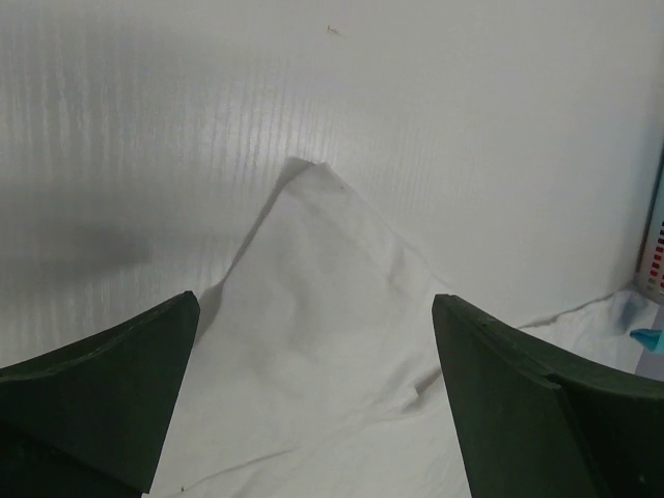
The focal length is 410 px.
Figure out whether the spot at x=185, y=481 or the spot at x=465, y=430 is nearer the camera. spot at x=465, y=430
What's the camera depth reading for the spot at x=632, y=326? Use centimetres. Digits only. 54.3
When you look at this picture and think about how far things are from the camera, which would you say is nearer, the spot at x=596, y=77 or the spot at x=29, y=376? spot at x=29, y=376
Determine whether the spot at x=541, y=134 or the spot at x=112, y=109 is closer to the camera. spot at x=112, y=109
Taking depth into account, what's the distance between the spot at x=632, y=326 and the spot at x=465, y=430? Use centimetres. Digits only. 56.4
What distance separates the spot at x=541, y=134 from the spot at x=29, y=376? Use centimetres. Digits only. 32.5
